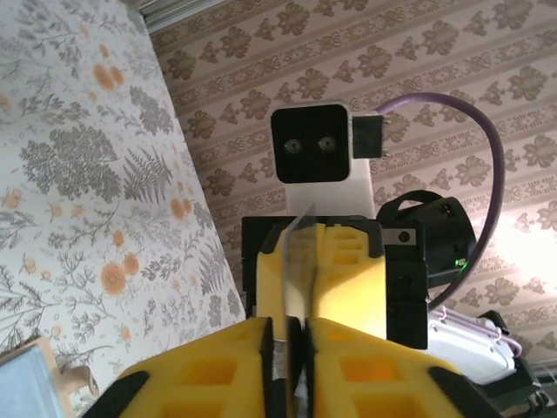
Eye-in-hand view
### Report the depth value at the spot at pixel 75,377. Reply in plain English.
Relative to the camera, the spot at pixel 75,377 sits at a depth of 325 millimetres.

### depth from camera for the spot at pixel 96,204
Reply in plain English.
Measured from the camera, the spot at pixel 96,204 is 420 millimetres away.

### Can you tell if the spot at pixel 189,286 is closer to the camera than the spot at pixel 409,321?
no

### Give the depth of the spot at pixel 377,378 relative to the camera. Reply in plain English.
Relative to the camera, the spot at pixel 377,378 sits at a depth of 69 millimetres.

